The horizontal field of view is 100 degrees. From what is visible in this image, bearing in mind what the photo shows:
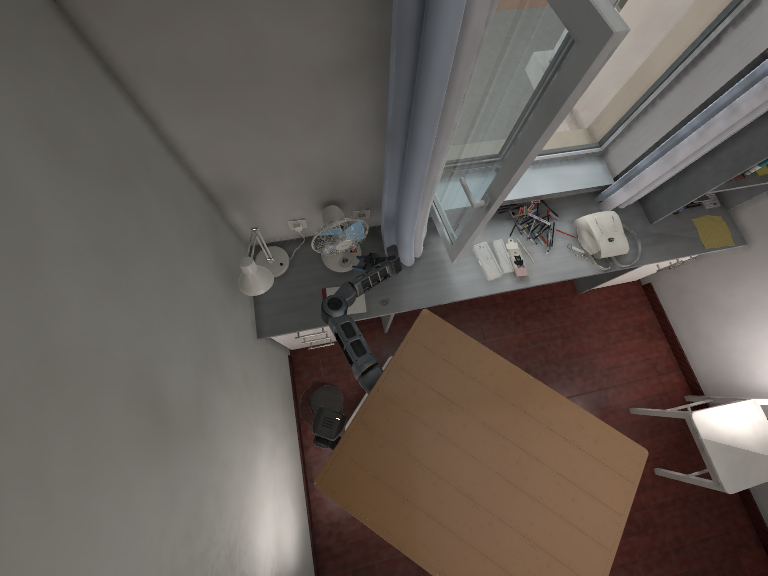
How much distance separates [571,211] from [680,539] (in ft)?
7.253

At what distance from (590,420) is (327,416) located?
78.0 centimetres

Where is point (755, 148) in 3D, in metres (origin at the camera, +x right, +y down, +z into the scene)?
(1.575, -0.592, 1.367)

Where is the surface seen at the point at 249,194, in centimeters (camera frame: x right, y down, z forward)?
(-53.9, -37.5, 129.2)

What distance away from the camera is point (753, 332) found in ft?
6.339

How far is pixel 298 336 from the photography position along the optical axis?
1.673 metres

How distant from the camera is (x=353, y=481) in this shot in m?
0.852

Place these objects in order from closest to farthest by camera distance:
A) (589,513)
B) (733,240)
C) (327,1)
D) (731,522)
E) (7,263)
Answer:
(7,263) < (327,1) < (589,513) < (733,240) < (731,522)

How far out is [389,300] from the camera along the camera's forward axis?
1640 millimetres

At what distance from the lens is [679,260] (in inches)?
81.92

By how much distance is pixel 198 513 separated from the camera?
797mm

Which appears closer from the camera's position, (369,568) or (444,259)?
(444,259)

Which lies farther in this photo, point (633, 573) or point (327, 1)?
point (633, 573)

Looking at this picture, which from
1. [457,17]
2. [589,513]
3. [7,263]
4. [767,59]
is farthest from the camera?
[767,59]

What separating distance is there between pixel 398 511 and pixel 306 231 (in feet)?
4.197

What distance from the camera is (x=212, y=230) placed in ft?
4.035

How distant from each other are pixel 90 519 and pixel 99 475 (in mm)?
61

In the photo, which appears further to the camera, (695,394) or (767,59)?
(695,394)

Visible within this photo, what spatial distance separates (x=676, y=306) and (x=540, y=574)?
7.872 feet

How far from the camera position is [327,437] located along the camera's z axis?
0.974 meters

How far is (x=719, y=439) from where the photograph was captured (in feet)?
5.973

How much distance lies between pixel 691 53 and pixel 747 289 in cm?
146.2

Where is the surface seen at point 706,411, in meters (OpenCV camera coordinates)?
(1.865, 0.714, 1.864)
